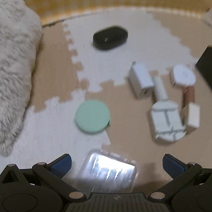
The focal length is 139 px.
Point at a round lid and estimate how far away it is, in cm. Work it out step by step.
Pixel: (92, 116)
Edge pixels: (74, 116), (110, 116)
Apparent size = 110 - 74 = 36 px
Real size: about 5.2 cm
Depth = focal length * real size / apparent size = 139 * 5.2 / 36 = 20.1 cm
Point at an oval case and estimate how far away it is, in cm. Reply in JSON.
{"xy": [110, 36], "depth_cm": 24.2}
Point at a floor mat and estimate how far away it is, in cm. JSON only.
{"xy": [154, 43], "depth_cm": 28.9}
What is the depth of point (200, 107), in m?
0.232
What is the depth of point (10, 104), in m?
0.153
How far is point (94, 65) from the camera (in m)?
0.245
